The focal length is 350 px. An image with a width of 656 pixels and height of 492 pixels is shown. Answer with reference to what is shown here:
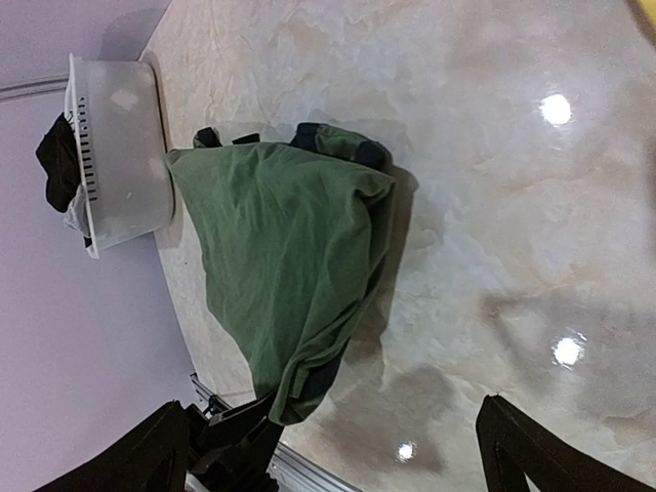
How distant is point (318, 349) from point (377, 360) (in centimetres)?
7.4

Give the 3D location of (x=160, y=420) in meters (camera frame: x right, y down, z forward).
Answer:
(-0.046, 0.047, 0.078)

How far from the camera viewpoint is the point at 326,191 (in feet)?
0.736

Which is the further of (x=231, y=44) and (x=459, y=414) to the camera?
(x=231, y=44)

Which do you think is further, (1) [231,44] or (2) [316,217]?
(1) [231,44]

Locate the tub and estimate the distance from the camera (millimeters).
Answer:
[118,154], 435 millimeters

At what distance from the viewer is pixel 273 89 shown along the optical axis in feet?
0.949

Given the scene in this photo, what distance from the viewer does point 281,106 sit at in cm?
28.6

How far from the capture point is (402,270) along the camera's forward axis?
0.239 metres

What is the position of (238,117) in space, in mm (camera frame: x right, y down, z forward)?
(-95, -132, 338)

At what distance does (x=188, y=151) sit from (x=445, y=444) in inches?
15.01

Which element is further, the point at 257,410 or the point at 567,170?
the point at 257,410

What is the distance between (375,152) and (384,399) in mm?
208

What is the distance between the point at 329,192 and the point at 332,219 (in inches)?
0.71

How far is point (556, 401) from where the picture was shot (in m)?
0.172

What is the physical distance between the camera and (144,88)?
0.468 metres

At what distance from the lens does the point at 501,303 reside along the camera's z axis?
0.623ft

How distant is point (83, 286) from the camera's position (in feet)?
1.956
